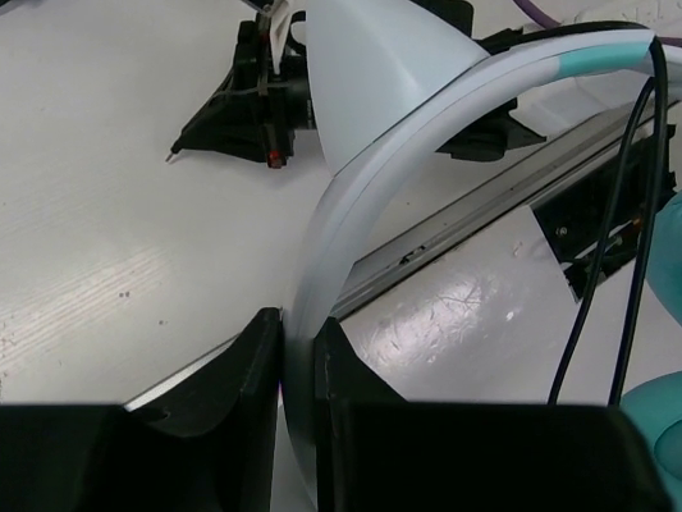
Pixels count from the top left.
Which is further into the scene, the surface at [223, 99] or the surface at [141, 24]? surface at [141, 24]
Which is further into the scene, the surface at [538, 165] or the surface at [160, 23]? surface at [538, 165]
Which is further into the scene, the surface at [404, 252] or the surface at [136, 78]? surface at [404, 252]
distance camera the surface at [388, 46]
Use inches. 4.6
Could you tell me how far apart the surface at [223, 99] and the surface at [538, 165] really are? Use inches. 15.0
